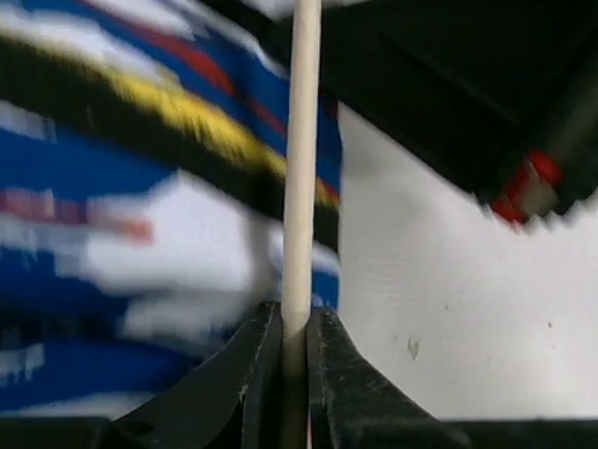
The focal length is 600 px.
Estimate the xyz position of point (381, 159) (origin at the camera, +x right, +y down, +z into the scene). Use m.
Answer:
(0.032, -0.025, 0.232)

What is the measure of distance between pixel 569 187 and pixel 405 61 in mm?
60

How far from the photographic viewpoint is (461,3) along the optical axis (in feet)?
0.553

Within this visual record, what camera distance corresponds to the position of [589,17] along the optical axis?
0.150 metres

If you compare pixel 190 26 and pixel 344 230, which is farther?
pixel 344 230

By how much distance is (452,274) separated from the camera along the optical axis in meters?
0.246

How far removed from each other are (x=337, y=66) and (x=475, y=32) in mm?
42

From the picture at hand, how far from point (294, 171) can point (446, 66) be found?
62 millimetres

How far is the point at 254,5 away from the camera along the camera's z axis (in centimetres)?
19.8

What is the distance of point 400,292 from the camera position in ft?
0.738

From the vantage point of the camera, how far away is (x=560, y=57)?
15.5cm

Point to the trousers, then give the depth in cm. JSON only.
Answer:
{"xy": [11, 180], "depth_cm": 14.1}

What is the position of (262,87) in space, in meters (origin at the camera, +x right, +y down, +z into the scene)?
(-0.011, -0.042, 0.187)

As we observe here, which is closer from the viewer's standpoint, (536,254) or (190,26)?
(190,26)

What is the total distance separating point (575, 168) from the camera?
0.491 ft

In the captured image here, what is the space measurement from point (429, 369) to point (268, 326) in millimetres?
123

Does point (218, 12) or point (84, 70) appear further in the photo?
point (218, 12)

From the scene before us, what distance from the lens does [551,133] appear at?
151 mm
